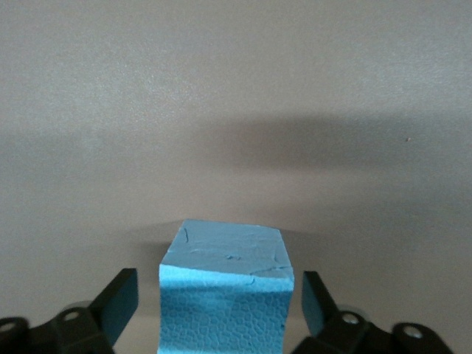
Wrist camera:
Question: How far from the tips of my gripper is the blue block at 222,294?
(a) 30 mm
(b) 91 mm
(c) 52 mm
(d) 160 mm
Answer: c

